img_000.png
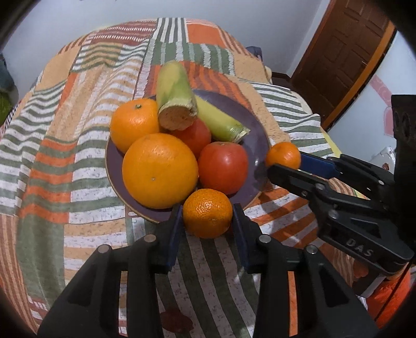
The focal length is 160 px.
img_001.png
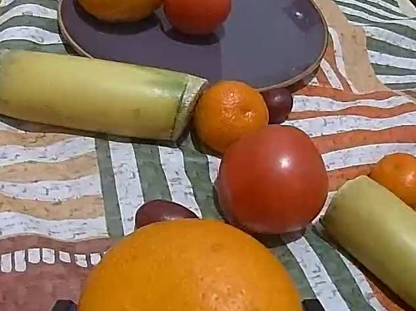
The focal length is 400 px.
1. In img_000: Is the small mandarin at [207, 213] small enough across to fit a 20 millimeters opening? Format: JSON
{"estimate": false}
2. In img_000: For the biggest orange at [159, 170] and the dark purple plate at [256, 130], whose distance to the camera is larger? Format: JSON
{"estimate": "dark purple plate"}
